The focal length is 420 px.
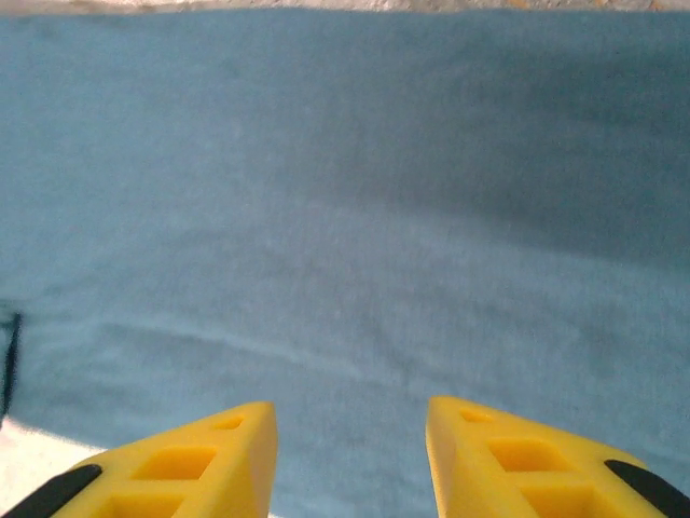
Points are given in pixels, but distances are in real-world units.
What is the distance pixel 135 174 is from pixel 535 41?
162 mm

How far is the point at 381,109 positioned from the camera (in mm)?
143

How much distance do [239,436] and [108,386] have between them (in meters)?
0.181

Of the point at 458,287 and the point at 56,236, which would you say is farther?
the point at 56,236

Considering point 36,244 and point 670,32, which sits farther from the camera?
point 36,244

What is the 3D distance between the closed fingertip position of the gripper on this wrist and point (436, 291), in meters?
0.069

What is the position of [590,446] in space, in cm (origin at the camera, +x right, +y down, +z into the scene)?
(3.9, 3.0, 6.7)

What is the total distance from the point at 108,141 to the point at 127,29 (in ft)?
0.154

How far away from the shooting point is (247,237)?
0.171 meters

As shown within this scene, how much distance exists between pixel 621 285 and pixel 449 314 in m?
0.054

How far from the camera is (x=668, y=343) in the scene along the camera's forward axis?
0.425ft

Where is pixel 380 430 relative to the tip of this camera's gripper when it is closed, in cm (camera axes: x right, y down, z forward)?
(1.2, 3.3, 7.6)

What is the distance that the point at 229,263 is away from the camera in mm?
176

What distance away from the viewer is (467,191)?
140 millimetres

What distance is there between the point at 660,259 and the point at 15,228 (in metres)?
0.280

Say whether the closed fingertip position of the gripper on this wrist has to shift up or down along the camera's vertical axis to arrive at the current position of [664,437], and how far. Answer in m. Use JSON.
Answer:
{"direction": "down", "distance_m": 0.022}

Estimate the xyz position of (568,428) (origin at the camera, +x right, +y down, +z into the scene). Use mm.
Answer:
(77, 59, 145)

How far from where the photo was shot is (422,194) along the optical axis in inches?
5.70

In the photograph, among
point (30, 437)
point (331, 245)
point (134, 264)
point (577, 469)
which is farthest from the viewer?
point (30, 437)

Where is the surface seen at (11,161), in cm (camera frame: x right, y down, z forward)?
(-16.6, -4.8, 20.6)

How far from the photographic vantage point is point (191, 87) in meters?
0.165

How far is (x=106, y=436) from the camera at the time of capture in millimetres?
226

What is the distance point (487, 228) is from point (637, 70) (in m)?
0.060

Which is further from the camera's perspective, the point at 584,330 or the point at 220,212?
the point at 220,212

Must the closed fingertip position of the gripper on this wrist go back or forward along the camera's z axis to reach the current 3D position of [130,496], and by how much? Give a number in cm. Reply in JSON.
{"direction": "back", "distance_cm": 3.5}

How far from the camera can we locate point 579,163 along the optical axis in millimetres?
127

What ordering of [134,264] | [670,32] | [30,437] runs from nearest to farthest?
[670,32] → [134,264] → [30,437]
